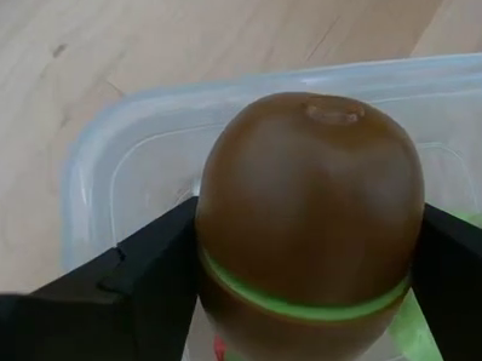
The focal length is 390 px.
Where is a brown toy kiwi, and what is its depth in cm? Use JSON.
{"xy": [311, 200], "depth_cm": 7.5}
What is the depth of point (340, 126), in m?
0.082
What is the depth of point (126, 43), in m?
0.151
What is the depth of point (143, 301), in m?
0.063
